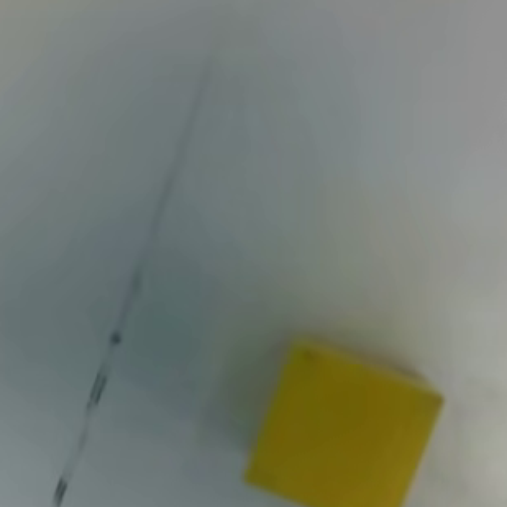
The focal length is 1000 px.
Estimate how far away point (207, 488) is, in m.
0.307
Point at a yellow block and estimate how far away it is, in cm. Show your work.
Location: (347, 427)
Edge pixels: (271, 408), (417, 464)
Size in pixels = √((417 − 271)² + (464 − 408)²) = 156 px
Physical size ≈ 4.0 cm
Distance = focal length × physical size ÷ size in pixels = 1000 × 4.0 ÷ 156 = 25.6 cm
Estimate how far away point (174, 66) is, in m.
0.294
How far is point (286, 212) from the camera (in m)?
0.295
